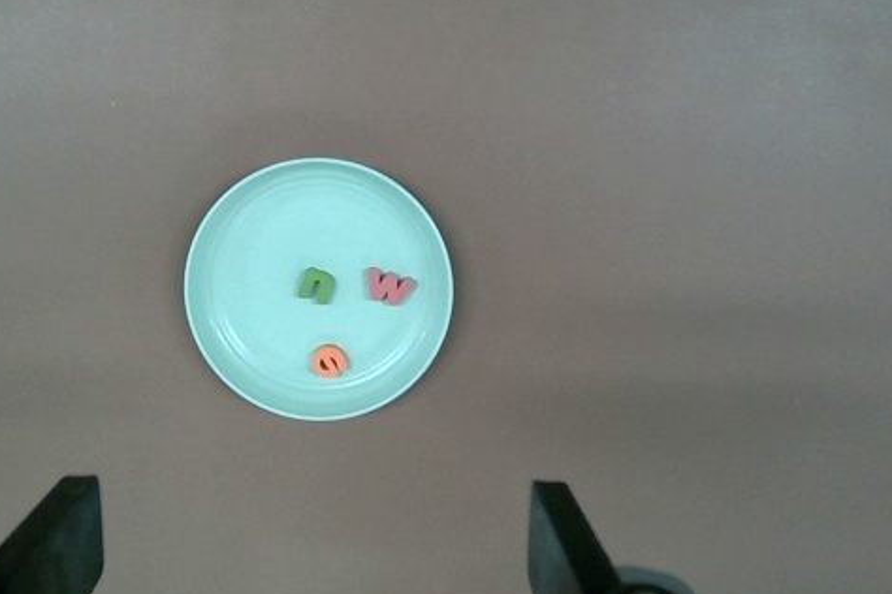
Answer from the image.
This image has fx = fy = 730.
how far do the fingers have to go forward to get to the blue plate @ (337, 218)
approximately 0.392 metres
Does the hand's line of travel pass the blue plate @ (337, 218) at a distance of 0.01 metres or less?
no
